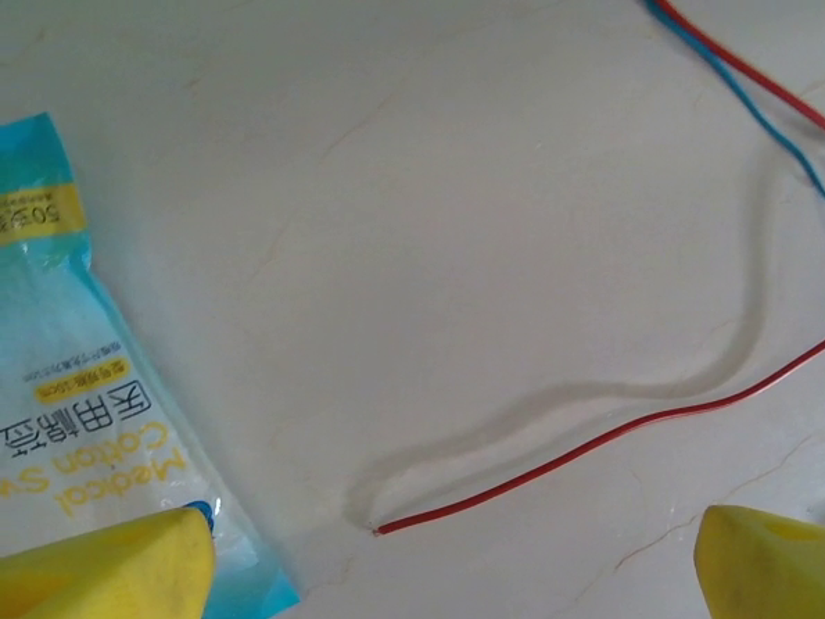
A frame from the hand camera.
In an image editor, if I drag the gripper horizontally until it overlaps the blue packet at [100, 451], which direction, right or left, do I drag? Left
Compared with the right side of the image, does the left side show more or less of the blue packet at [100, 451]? More
